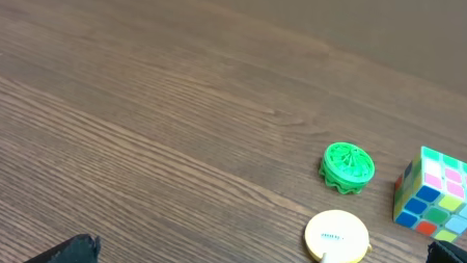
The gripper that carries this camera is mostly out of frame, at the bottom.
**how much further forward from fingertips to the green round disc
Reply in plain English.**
21.0 centimetres in the pointing direction.

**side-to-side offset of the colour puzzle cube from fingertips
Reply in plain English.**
Something like 15.4 centimetres to the right.

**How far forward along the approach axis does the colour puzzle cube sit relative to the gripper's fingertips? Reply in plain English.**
16.2 centimetres along the approach axis.

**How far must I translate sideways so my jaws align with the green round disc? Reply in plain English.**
8.1 centimetres to the right to line up with the green round disc.

